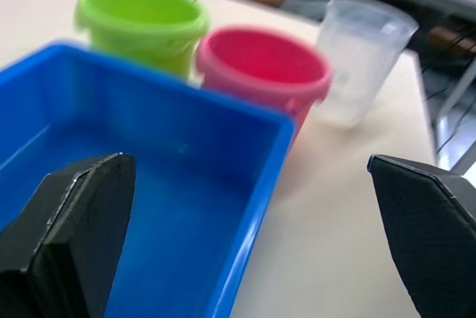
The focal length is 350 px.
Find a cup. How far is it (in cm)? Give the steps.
Position in the image: (364, 36)
Edge pixels: (318, 37), (385, 78)
Apparent span = √((385 − 318)² + (78 − 37)²) = 79 px
Real span ≈ 8.9 cm
Distance = focal length × real span / apparent span = 350 × 8.9 / 79 = 39.4 cm
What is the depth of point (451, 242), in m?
0.066
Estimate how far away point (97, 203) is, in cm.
6.9
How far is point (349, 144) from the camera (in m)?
0.406
